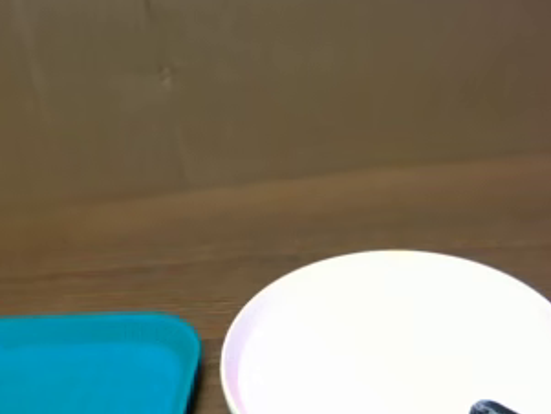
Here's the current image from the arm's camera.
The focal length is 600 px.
The range from the camera to the white plate at 403,372 is 35.4 centimetres.
The additional distance from the camera to the spot at 440,310, beyond the spot at 432,411, is 6.1 centimetres.
The depth of the spot at 416,11 is 56.9 centimetres.
The depth at the spot at 160,220 is 58.9 centimetres.
The distance from the camera to the spot at 482,79 is 59.3 centimetres.
